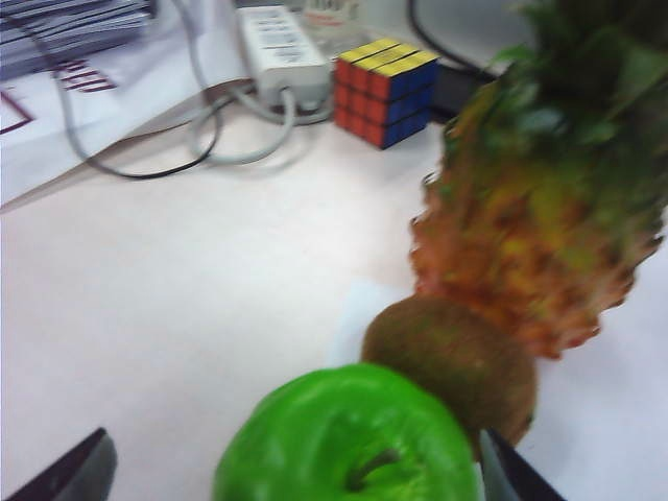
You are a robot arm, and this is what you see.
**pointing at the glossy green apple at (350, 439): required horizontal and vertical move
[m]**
Right: 0.011 m, down: 0.032 m.

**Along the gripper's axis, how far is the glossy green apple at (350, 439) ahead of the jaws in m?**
0.022 m.

